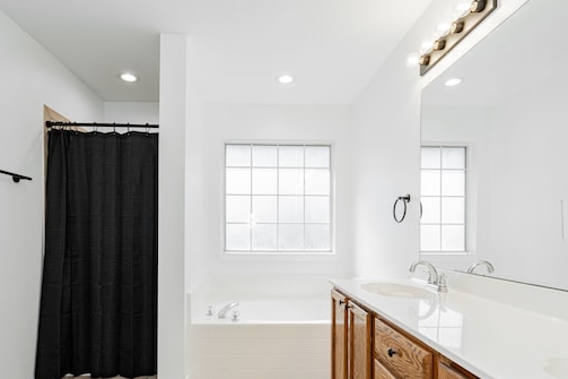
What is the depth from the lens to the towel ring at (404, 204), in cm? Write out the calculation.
Edge pixels: (407, 194), (398, 223)
Real size across the line of sight: about 21.8 cm
Size in the image = sqrt((407 - 398)^2 + (223 - 194)^2) = 30 px
Focal length: about 330 px
Distance = focal length * real size / size in the image = 330 * 21.8 / 30 = 239.8 cm
